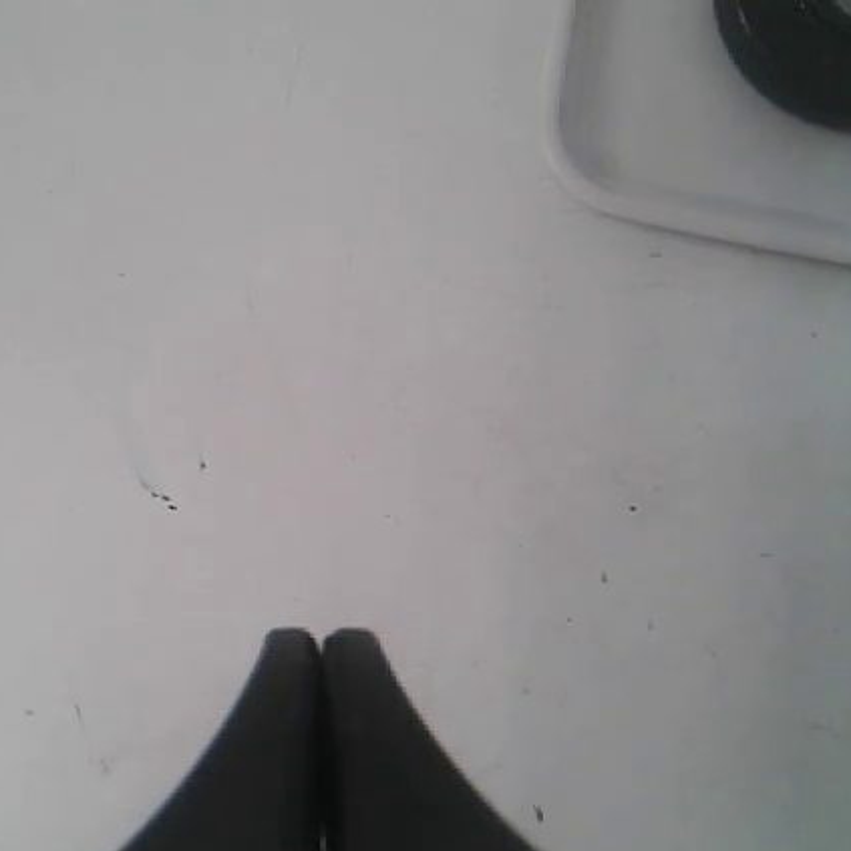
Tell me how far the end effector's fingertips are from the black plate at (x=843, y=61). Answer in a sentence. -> I estimate 31.8 cm.
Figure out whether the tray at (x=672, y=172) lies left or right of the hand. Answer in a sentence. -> I'd say right.
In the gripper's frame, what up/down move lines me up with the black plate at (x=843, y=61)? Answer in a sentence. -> You'd move 7.3 cm up.
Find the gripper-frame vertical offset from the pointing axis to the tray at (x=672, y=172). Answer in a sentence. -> I'd say 3.8 cm up.
